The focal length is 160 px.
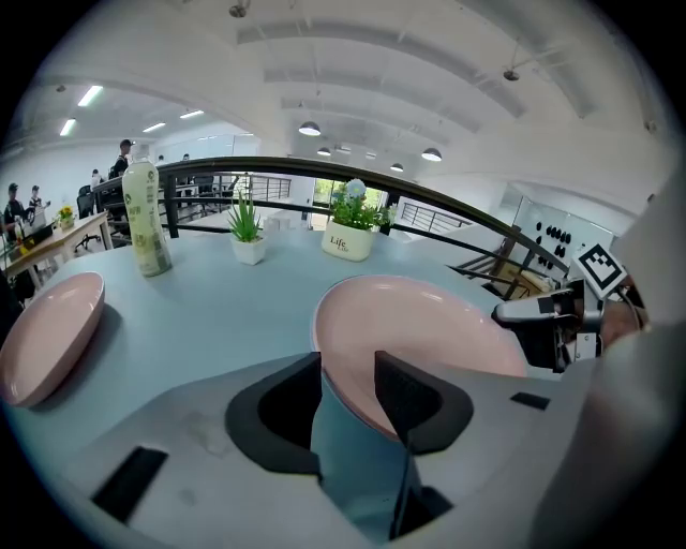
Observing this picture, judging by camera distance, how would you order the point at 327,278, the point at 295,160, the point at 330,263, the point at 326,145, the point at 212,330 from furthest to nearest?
the point at 326,145 > the point at 295,160 > the point at 330,263 > the point at 327,278 > the point at 212,330

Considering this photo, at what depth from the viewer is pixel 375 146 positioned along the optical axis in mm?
4232

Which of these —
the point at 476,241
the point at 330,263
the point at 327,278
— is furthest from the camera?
the point at 476,241

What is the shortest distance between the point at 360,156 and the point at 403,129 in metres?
1.680

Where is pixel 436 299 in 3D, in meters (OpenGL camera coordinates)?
(0.122, -0.036, -0.202)

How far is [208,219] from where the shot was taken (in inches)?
96.21

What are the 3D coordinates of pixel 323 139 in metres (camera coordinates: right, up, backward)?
(-0.736, 4.252, -4.280)

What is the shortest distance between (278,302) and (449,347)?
0.749 ft

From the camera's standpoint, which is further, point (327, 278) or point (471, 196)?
point (471, 196)

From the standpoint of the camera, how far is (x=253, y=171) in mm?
632

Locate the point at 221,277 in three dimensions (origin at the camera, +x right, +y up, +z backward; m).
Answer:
(-0.206, -0.007, -0.229)

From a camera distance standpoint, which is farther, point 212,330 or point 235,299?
point 235,299

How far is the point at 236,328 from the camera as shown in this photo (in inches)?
6.28

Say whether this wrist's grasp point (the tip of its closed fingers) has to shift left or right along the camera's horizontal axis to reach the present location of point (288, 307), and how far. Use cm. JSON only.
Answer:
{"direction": "left", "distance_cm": 8.6}

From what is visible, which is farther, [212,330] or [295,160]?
[295,160]

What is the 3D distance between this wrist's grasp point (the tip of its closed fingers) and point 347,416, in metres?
0.064

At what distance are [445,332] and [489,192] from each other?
174.12 inches

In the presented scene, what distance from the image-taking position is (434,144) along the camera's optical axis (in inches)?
137.39

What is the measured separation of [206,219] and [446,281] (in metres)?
3.692

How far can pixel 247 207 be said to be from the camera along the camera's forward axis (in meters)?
0.250

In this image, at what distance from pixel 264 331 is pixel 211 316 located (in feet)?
0.240

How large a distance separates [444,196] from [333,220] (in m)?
0.684

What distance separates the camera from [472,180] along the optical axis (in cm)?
309.2

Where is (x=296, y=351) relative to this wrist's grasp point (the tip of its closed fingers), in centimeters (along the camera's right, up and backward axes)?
(-6.0, -2.8, -4.6)

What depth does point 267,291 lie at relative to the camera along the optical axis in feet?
0.750

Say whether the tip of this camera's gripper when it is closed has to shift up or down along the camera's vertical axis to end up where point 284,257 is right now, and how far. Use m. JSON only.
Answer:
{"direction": "up", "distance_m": 0.086}

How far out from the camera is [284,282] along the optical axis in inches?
10.07
